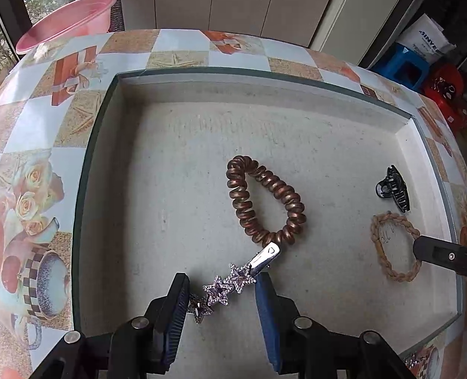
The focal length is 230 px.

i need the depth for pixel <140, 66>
That's 7.6 inches.

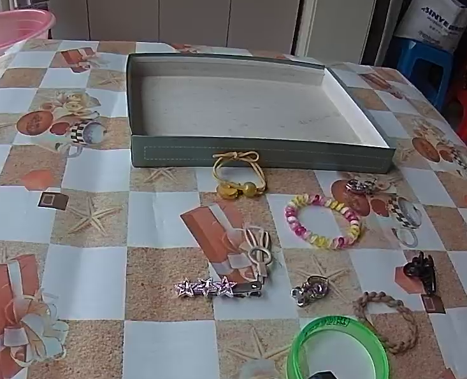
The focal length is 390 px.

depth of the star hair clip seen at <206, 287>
10.7 inches from the camera.

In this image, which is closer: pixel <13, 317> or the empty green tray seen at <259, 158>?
That's pixel <13, 317>.

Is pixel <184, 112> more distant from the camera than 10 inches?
yes

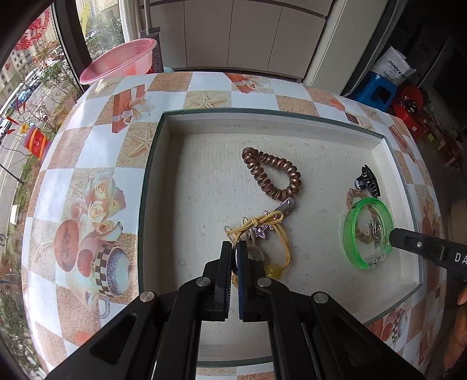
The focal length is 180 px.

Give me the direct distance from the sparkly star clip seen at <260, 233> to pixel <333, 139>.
approx 6.1 inches

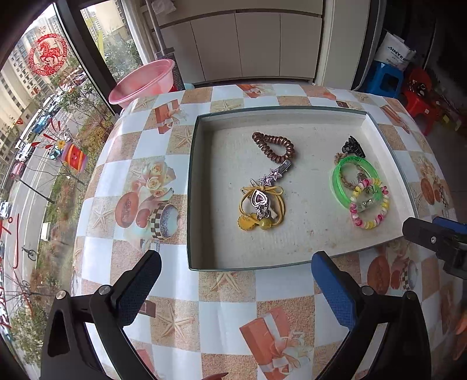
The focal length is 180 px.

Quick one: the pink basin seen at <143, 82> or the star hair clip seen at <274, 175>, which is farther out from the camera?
The pink basin sits farther back.

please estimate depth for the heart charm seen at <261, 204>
I'd say 7.7 inches.

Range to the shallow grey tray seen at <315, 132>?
Depth: 9.7 inches.

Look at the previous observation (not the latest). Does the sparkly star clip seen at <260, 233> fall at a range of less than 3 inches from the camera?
no

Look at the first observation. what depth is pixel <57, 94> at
It's 6.3 inches away.

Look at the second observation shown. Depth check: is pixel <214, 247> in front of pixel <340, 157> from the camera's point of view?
yes

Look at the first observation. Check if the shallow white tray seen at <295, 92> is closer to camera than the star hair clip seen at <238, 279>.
no

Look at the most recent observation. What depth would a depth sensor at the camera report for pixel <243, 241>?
It's roughly 7.6 inches from the lens.

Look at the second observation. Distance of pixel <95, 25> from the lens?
Roughly 57.6 inches.

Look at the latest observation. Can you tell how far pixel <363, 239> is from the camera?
Around 6.9 inches.

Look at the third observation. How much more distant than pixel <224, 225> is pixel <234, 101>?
2.5 inches farther.

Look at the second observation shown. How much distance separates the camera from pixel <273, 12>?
Approximately 60.8 inches.

